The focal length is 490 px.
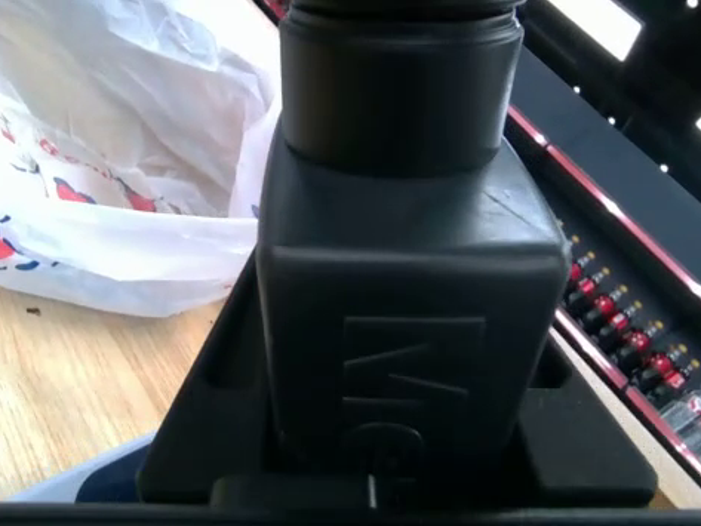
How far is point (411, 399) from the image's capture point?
2.58 inches

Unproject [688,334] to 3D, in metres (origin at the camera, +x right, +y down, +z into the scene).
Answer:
(1.173, 0.248, 1.713)

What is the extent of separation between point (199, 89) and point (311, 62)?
15.23 inches

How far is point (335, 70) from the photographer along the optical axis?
0.197ft

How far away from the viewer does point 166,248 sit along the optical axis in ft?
0.703

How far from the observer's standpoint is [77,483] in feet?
0.331

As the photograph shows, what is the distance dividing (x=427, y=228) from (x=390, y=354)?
0.016m

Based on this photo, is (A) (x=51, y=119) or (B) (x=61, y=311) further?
(A) (x=51, y=119)

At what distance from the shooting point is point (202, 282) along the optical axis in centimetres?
24.9

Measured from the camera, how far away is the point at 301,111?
0.066 m

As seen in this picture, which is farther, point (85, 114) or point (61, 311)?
point (85, 114)

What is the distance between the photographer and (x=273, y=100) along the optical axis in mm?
352

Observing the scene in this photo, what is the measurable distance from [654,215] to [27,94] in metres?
2.068

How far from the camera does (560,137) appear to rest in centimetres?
200.9

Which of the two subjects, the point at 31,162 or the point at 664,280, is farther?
the point at 664,280

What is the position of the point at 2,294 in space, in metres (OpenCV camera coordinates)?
(-0.147, 0.013, 0.198)

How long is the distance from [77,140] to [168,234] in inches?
8.39
